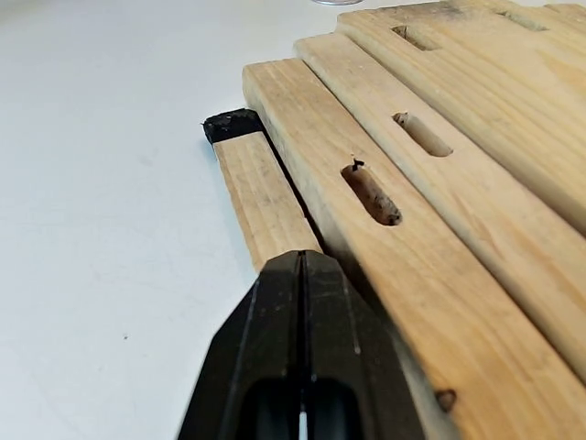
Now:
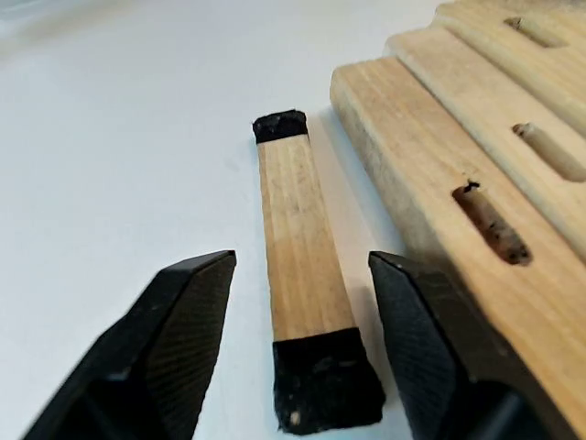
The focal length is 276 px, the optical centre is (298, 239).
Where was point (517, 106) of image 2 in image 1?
[398, 99]
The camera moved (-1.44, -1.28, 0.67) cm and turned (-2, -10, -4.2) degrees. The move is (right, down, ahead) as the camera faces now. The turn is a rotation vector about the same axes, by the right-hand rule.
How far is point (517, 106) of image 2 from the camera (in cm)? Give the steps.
Match in image 1: (398, 99)
Lens distortion: small
With the camera's turn undone = (398, 99) rotated by (2, 10, 4.2) degrees = (471, 84)
Disparity in x = 471 - 517 = -46 px
Pixels from centre = 471 - 298 = 173 px
Depth = (focal length × move right - pixels from centre × move ahead) / disparity = (276 × (-1.44) - 173 × 0.67) / (-46) = (-397.44 - 115.91) / (-46) = -513.35 / (-46) = 11.2 cm
